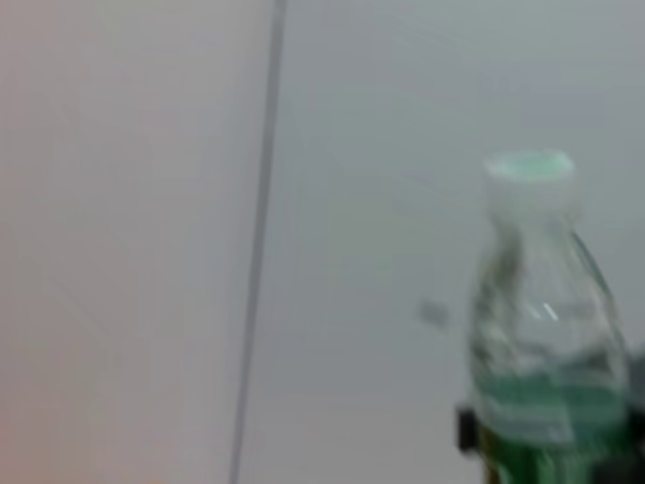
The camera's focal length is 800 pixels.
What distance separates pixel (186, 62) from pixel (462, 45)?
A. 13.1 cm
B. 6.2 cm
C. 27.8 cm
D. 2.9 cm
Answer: C
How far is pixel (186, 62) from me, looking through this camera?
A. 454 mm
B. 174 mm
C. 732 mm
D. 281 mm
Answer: C
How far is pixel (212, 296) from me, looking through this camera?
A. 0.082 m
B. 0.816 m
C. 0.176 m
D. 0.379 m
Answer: B
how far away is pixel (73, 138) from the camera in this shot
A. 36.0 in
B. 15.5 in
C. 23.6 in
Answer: C
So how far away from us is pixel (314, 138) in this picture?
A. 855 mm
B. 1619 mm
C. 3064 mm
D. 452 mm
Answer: A
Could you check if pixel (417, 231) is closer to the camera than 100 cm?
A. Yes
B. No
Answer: A
